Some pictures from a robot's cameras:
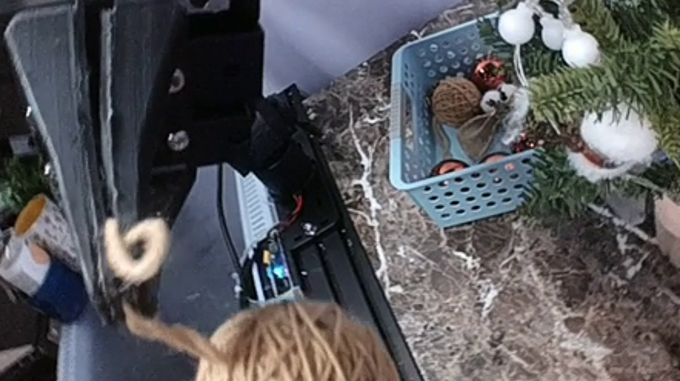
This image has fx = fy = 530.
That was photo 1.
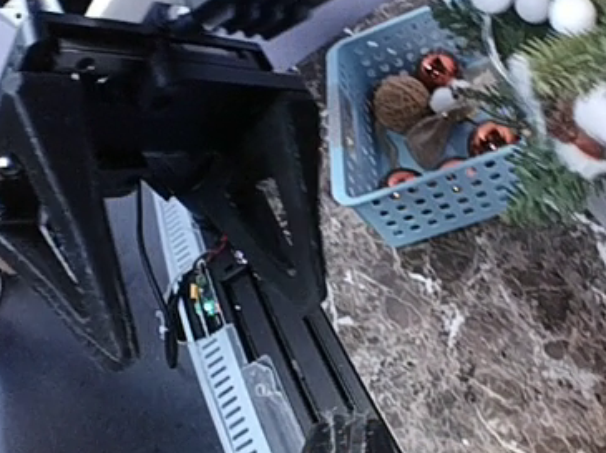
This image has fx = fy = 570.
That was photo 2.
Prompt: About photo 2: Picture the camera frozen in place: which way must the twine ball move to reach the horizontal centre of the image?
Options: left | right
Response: left

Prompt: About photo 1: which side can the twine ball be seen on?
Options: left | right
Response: right

